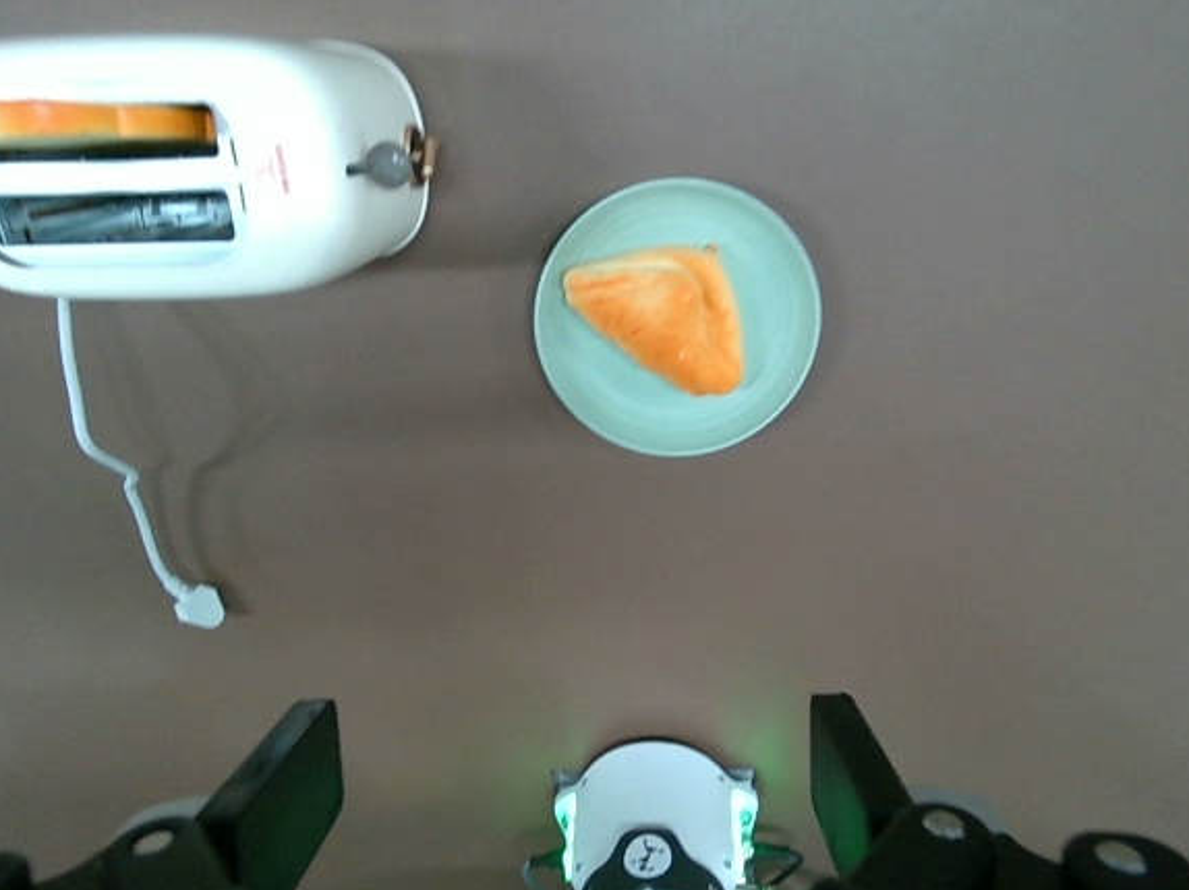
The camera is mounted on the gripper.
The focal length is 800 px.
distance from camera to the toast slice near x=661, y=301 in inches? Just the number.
20.8
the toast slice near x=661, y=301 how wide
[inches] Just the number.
3.8
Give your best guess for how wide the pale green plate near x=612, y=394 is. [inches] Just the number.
7.9
